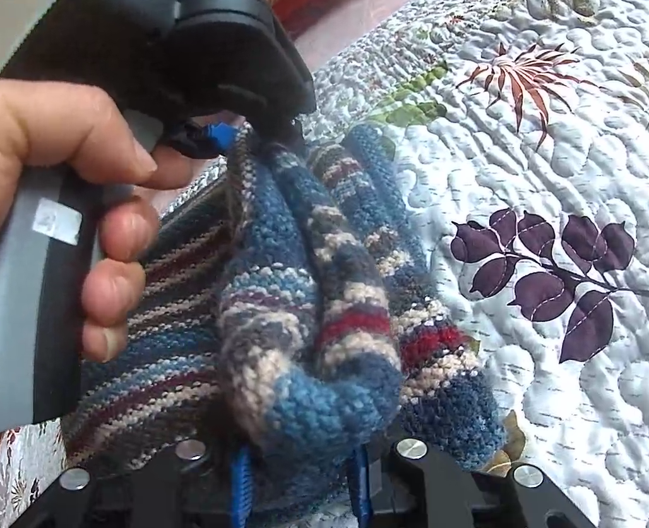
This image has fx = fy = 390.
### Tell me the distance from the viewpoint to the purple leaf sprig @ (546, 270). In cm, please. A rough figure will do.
About 14 centimetres.

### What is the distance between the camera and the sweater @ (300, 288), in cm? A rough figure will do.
About 11 centimetres.

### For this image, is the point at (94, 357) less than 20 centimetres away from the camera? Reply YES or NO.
YES.

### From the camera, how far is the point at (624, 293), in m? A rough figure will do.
About 0.11 metres.

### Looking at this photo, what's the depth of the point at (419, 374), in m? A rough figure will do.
About 0.12 metres.

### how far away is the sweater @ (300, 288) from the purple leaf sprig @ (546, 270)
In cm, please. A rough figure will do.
About 10 centimetres.

